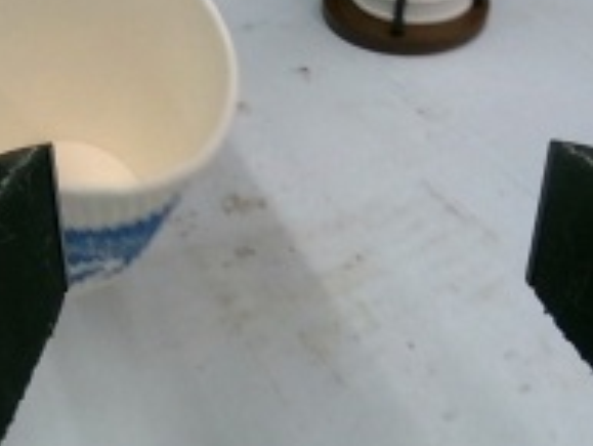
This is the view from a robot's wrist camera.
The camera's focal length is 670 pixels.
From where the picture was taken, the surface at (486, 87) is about 0.389 metres away.
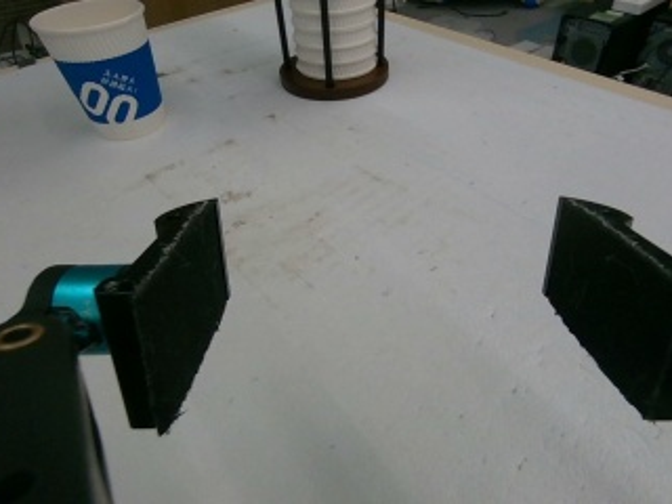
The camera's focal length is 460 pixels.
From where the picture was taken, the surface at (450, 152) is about 0.341 metres away.
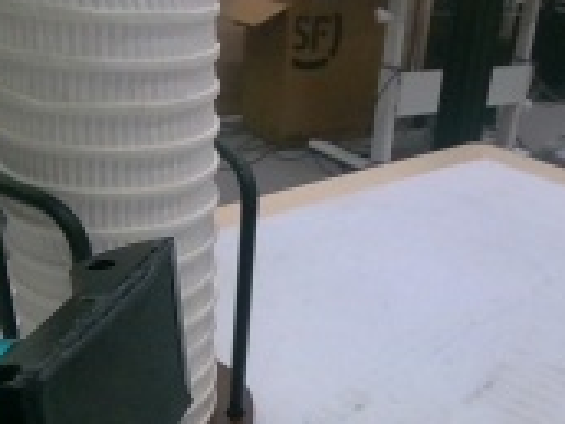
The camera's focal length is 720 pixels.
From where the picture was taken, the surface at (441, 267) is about 0.499 metres away.
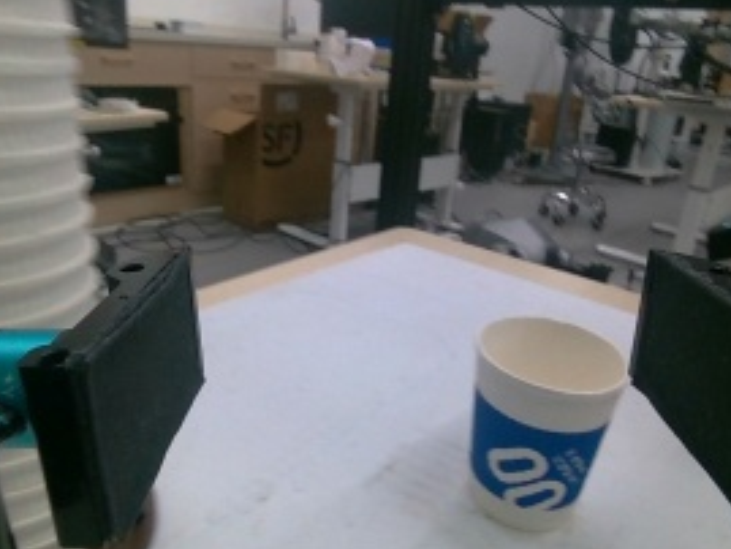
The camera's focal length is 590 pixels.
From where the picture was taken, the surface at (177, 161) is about 2.870 metres away.
